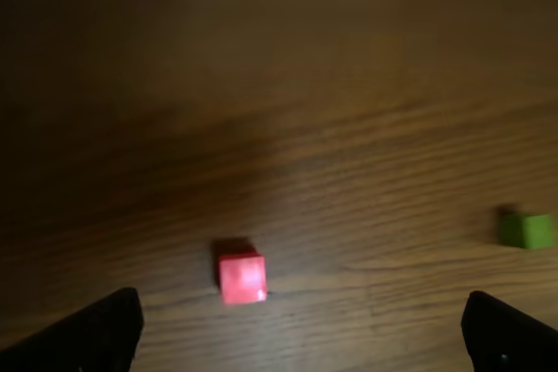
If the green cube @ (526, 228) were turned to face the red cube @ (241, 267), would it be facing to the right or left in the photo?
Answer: left
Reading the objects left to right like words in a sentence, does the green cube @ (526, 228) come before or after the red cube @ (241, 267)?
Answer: after
